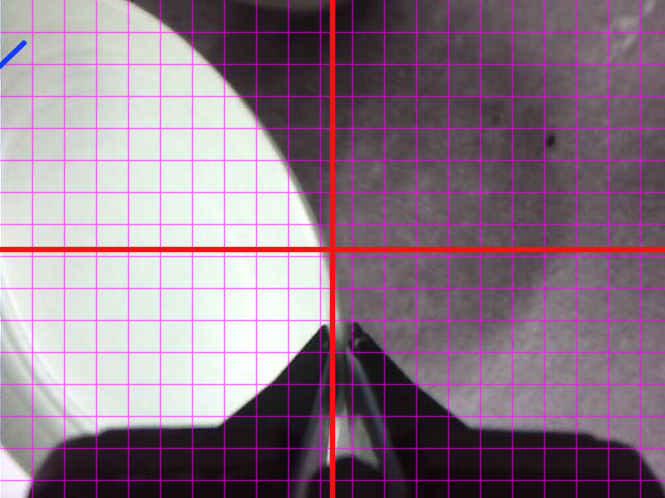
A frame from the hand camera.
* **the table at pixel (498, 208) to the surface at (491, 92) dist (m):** 0.051
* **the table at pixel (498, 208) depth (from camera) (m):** 0.206
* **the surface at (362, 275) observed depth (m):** 0.235
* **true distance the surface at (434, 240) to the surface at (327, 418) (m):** 0.125
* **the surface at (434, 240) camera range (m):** 0.218
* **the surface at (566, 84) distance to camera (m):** 0.193
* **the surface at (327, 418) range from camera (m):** 0.110
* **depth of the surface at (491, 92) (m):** 0.205
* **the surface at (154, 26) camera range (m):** 0.131
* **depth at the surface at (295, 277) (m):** 0.150
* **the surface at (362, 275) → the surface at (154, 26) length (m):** 0.143
